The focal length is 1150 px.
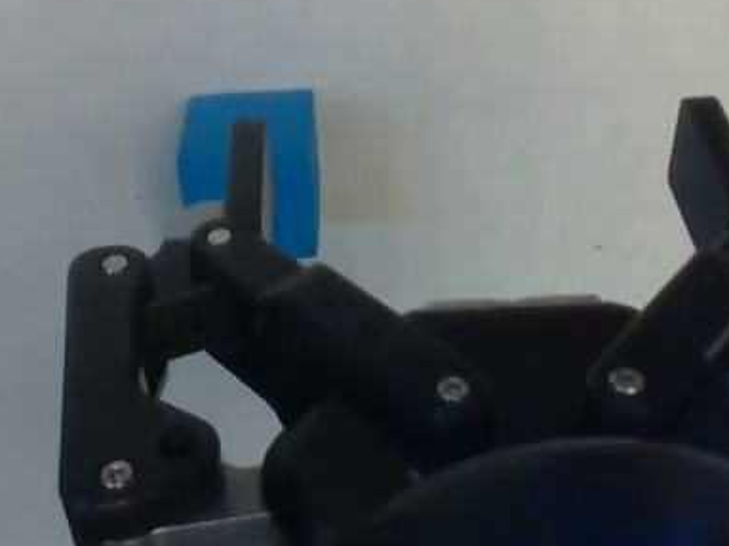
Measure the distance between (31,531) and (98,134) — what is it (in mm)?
250

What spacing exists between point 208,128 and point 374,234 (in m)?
0.10

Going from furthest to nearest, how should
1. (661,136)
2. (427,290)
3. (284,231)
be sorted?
(427,290) → (661,136) → (284,231)

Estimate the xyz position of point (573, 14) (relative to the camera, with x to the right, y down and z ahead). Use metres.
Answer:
(0.079, -0.098, 0.446)

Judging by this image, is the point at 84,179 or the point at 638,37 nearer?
the point at 638,37

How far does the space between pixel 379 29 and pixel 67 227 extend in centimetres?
16.2

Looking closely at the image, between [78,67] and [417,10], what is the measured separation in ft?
0.44

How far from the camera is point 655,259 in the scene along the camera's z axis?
0.51m

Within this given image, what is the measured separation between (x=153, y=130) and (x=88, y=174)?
0.118 ft

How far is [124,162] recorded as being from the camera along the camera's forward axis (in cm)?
48.2

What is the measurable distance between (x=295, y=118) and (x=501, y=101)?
85 millimetres

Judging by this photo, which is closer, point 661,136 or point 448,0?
point 448,0

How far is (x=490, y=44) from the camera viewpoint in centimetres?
45.3

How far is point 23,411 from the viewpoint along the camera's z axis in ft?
1.85

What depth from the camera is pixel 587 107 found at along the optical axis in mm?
469

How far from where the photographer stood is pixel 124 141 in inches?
18.73

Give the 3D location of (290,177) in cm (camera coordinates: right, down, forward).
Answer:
(-2.7, -3.5, 42.6)

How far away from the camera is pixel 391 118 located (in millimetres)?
471

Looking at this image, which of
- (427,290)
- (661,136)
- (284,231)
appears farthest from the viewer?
(427,290)

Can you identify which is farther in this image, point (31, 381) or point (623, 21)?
point (31, 381)

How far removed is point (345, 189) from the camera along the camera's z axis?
490mm

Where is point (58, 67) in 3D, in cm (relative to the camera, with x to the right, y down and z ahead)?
(-12.1, -8.1, 45.6)

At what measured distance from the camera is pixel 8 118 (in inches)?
18.48
